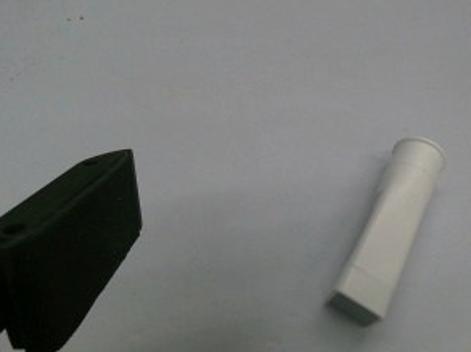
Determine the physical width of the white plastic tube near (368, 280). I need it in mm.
20 millimeters

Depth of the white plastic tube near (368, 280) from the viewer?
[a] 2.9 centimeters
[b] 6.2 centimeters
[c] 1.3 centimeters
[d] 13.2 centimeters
d

